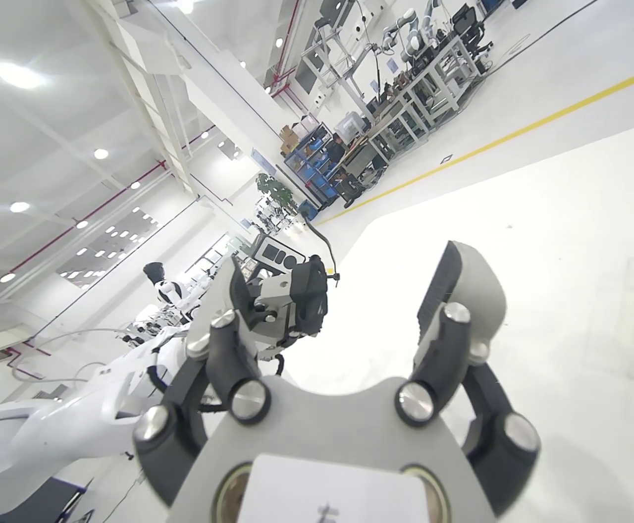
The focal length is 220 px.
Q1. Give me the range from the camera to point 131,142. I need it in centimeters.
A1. 561.2 cm

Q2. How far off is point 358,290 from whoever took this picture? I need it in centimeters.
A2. 57.4 cm

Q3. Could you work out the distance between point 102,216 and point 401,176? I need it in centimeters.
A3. 748.5 cm

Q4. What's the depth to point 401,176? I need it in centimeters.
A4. 322.1 cm

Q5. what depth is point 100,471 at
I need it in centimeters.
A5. 294.6 cm

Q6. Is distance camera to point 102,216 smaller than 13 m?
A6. yes

